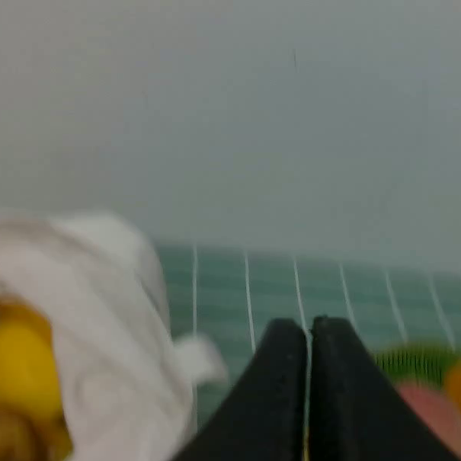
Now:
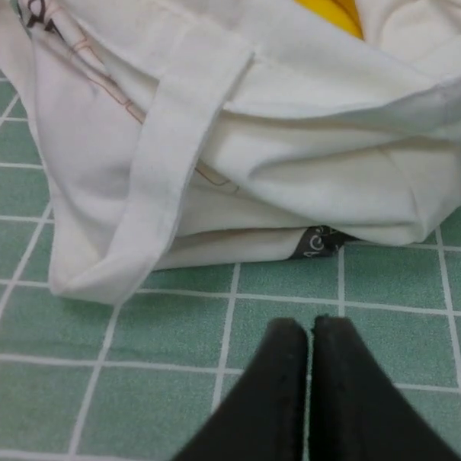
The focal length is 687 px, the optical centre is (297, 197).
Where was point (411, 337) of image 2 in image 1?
out of view
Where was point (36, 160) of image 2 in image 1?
out of view
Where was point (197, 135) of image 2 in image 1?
out of view
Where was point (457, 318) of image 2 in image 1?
out of view
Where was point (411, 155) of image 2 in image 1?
out of view
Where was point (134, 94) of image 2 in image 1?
out of view
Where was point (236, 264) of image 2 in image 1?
out of view
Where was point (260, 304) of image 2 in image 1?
out of view
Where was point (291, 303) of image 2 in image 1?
out of view
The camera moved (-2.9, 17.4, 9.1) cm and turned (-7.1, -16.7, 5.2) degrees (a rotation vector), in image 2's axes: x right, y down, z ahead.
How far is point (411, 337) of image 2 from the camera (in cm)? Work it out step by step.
In image 1: out of view, so can't triangulate
Depth by eye ~ 29.3 cm
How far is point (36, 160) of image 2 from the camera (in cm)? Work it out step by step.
In image 1: out of view, so can't triangulate
Depth by eye ~ 36.9 cm
